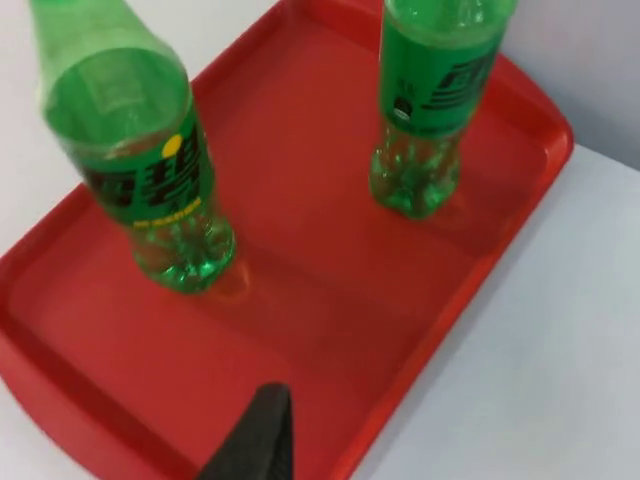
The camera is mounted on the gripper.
distance from the surface at (280, 404) to the surface at (70, 76) is roughly 17.4 centimeters
The camera sees the surface at (612, 445) at a depth of 34.8 centimeters.
Checking the surface at (70, 76) against the surface at (490, 124), the one with less depth is the surface at (70, 76).
